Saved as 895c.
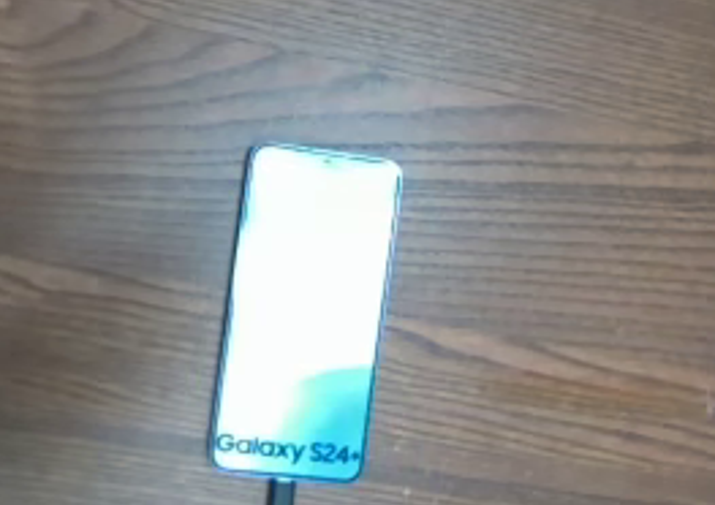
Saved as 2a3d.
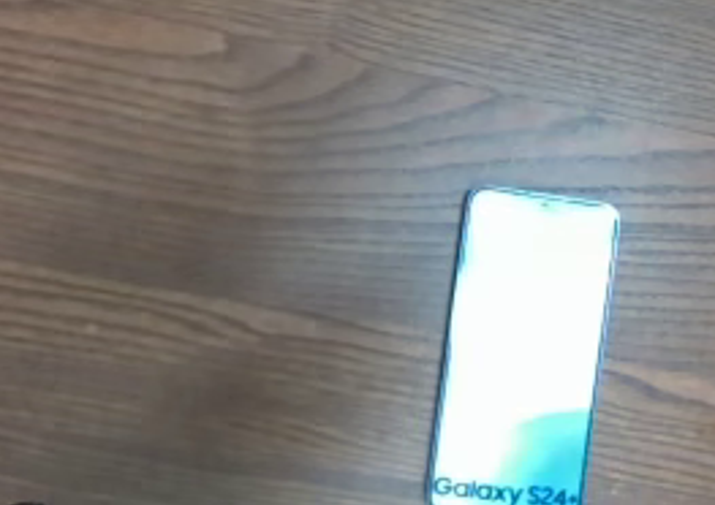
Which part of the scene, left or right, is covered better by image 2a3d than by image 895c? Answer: Left
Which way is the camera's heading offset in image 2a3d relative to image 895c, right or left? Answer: Left
